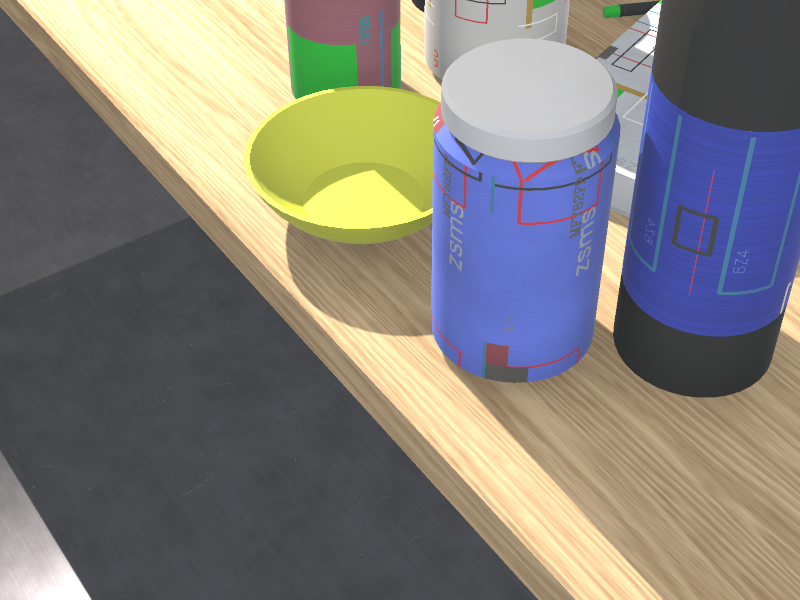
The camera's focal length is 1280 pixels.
nearest pick (the bowl at 348,163, the jar at 521,207) - the jar
real distance point 707,235 to the jar at 521,207 - 0.078 m
distance camera to point 506,223 - 0.526 m
deeper of point 707,235 and point 108,487 - point 108,487
